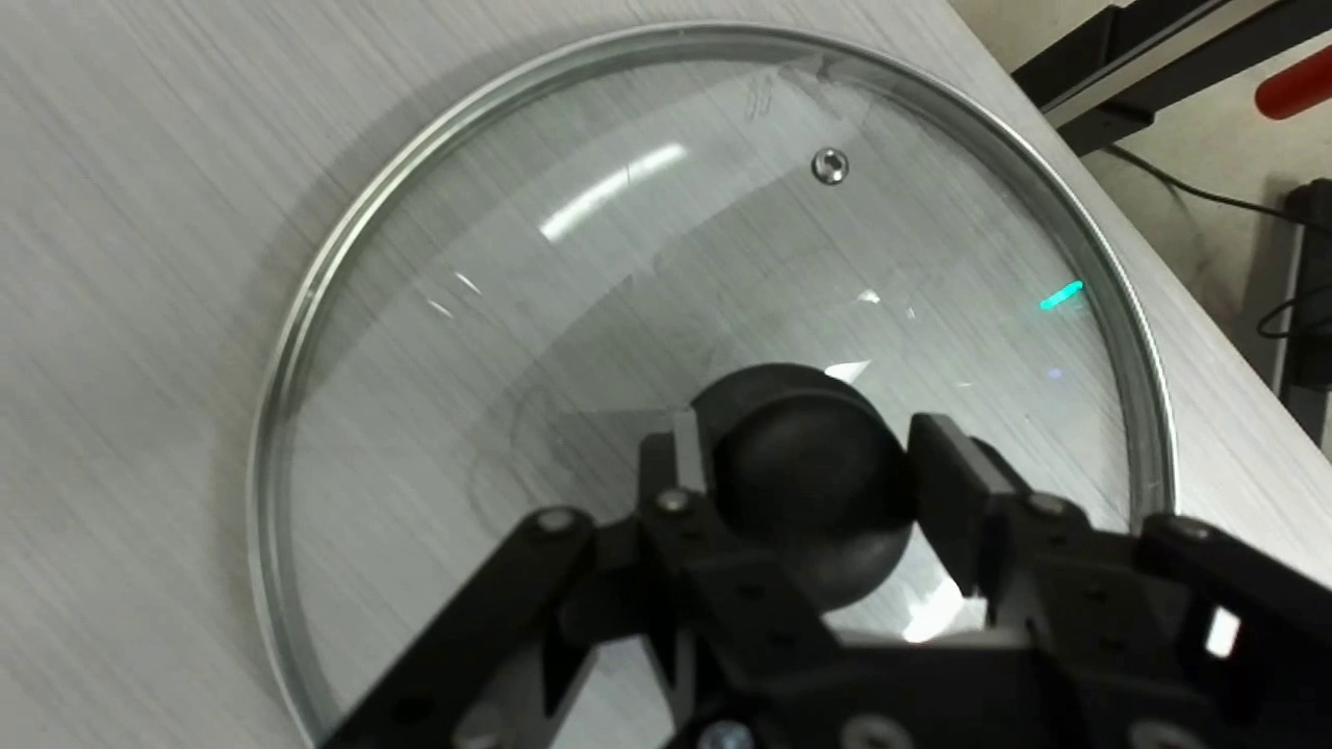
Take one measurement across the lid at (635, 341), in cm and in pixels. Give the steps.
Actual size ≈ 24.4 cm
Endpoints: (254, 442), (1091, 222)
Size in the image = √((1091 - 254)² + (442 - 222)²) = 865 px
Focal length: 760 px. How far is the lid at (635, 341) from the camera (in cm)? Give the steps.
Distance from the camera = focal length × actual size / size in the image = 760 × 24.4 / 865 = 21.4 cm
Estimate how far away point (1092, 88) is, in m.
0.435
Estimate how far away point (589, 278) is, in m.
0.218
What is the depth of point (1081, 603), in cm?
9.6
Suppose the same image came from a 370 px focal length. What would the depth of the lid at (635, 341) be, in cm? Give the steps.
Distance from the camera = focal length × actual size / size in the image = 370 × 24.4 / 865 = 10.4 cm
